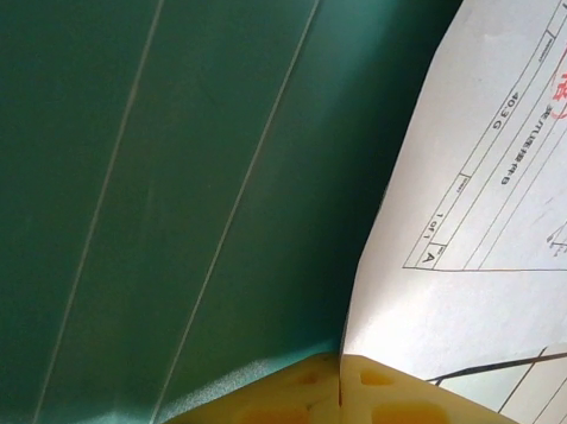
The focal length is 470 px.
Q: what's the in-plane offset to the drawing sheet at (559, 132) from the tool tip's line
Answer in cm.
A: right 6.1 centimetres, up 3.4 centimetres
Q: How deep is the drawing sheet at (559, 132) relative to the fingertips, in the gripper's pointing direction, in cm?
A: approx. 5.4 centimetres
